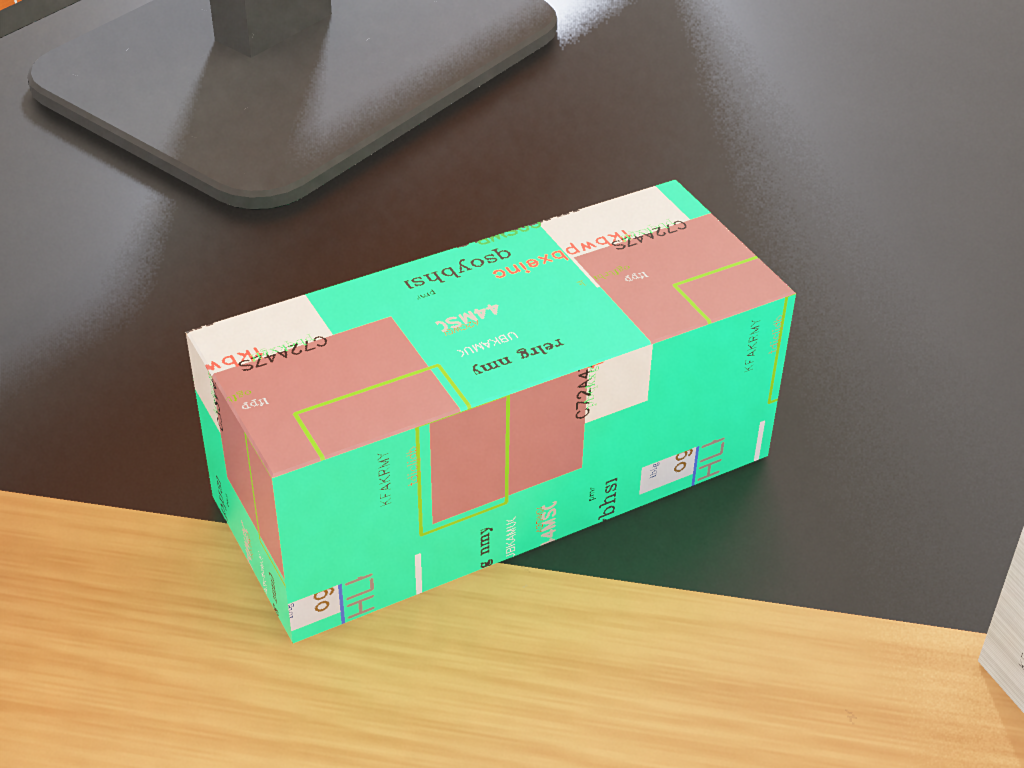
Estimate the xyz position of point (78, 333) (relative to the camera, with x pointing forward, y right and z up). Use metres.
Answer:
(0.607, -0.168, 0.020)

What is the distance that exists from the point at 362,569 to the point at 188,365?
0.145 meters

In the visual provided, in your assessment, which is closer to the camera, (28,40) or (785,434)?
(785,434)

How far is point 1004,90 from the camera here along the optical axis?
749mm

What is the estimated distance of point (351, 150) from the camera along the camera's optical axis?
2.255 feet

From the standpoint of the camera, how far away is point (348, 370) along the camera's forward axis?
479 mm

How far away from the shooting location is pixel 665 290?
1.673ft

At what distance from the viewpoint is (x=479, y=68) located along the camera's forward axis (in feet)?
2.424

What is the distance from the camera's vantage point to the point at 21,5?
0.613 metres

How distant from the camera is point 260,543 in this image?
49.1cm

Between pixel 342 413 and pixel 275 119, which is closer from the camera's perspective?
pixel 342 413

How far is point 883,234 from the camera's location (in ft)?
2.173

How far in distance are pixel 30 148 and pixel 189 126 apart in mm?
73

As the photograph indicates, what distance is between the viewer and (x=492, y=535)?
0.511 m

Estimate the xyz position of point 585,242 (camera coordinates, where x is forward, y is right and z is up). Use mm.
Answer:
(528, 25, 48)

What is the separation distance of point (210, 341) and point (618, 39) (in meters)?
0.363

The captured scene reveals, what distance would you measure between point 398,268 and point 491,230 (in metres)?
0.149

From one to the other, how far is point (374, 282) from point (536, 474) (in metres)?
0.082

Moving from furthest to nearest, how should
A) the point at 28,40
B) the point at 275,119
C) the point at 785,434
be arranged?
the point at 28,40, the point at 275,119, the point at 785,434

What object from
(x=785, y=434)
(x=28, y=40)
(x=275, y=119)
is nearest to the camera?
(x=785, y=434)

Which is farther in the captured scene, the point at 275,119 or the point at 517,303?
the point at 275,119

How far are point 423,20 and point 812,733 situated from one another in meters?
0.433

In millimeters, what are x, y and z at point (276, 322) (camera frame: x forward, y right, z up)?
(495, -74, 19)
